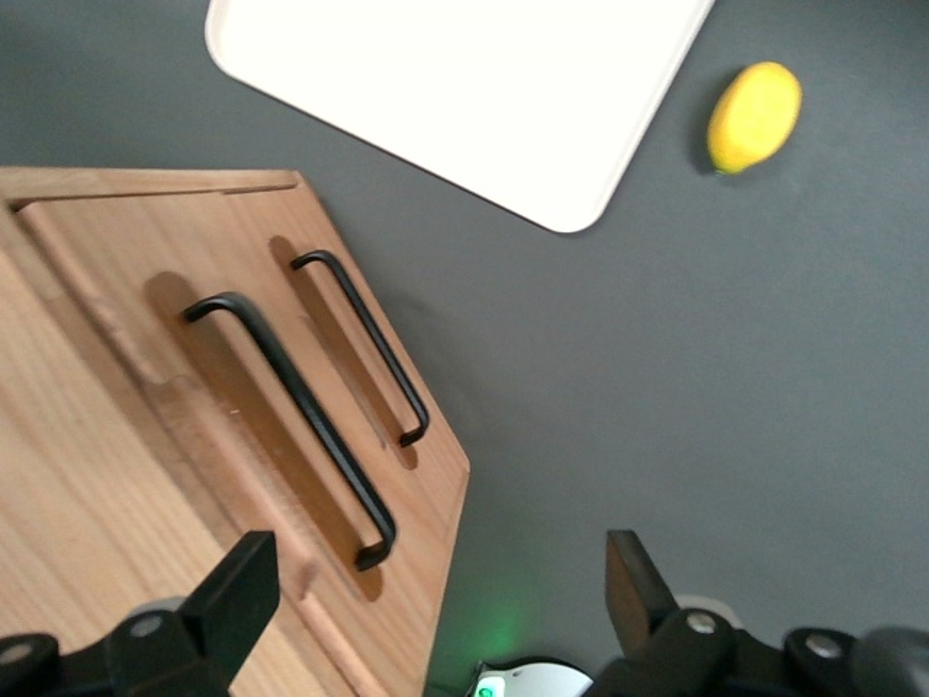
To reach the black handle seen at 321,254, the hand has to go left.
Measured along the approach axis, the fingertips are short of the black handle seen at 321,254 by twenty-seven centimetres.
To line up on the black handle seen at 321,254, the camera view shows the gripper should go up.
